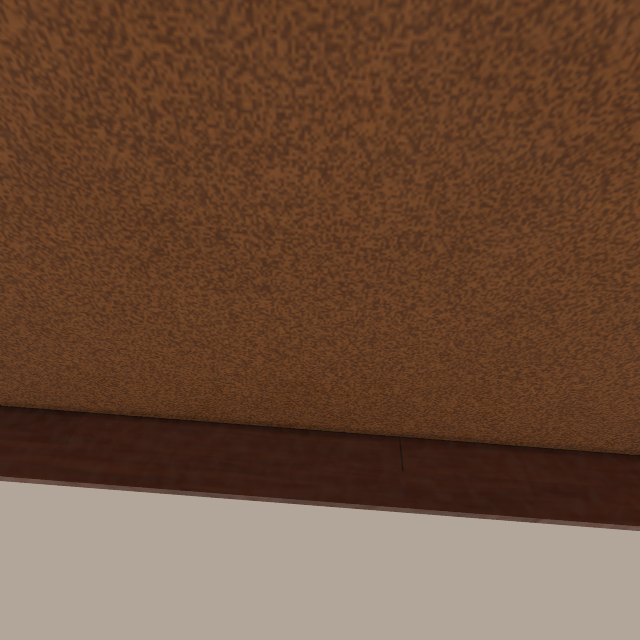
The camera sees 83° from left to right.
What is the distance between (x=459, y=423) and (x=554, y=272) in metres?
0.68

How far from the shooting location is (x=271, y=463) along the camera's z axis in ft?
4.21

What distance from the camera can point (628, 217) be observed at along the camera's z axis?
676 mm

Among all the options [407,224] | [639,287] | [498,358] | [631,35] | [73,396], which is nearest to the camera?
[631,35]

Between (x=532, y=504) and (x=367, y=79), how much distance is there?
1368 millimetres

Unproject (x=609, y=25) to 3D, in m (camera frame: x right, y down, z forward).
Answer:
(0.382, -0.389, 0.480)

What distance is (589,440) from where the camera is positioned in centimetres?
131.1

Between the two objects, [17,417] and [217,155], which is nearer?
[217,155]

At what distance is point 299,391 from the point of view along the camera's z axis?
3.883ft

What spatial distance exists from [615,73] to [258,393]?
110.5cm

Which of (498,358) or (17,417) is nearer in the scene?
(498,358)

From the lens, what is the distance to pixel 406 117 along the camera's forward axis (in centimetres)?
57.4

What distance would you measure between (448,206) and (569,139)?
0.664 feet

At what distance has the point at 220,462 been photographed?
1277 millimetres

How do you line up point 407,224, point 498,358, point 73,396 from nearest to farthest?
1. point 407,224
2. point 498,358
3. point 73,396

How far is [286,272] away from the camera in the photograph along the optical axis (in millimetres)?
820

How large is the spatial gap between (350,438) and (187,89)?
1175mm

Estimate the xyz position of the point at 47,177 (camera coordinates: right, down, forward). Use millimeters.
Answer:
(-513, -268, 685)

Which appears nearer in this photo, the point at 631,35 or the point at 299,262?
the point at 631,35

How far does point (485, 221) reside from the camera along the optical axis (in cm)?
69.9

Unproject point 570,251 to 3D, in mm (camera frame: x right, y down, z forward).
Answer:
(508, -139, 737)

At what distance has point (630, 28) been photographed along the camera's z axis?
0.48 meters

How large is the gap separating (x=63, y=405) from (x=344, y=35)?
1481mm
